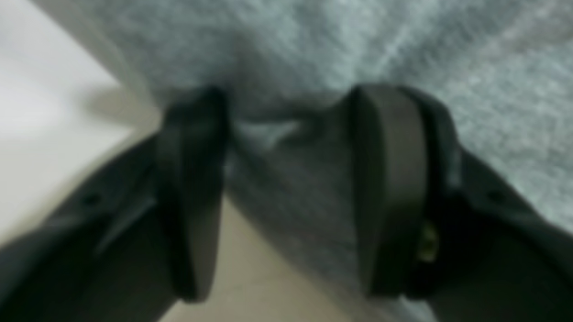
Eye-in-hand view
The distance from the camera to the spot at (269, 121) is 10.9 cm.
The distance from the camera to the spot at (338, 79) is 10.4 cm.
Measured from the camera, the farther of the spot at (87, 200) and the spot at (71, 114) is the spot at (71, 114).
